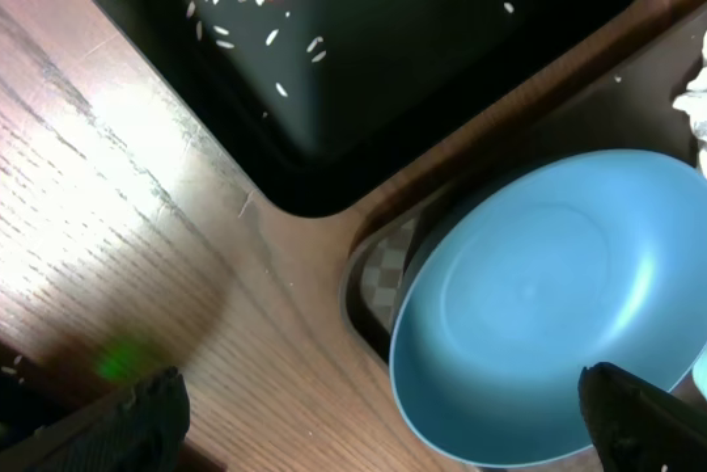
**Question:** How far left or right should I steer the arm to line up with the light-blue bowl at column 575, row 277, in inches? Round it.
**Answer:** Maybe 5 inches to the right.

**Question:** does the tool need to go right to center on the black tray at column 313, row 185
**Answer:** no

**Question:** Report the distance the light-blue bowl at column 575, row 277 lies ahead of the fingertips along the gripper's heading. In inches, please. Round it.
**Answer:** About 6 inches, forward only.

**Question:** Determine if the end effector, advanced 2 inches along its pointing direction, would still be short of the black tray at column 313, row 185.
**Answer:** yes

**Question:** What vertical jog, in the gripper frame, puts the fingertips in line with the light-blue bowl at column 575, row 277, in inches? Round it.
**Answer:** It's 3 inches down in the gripper's frame.

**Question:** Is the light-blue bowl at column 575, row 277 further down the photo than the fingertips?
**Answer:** No.

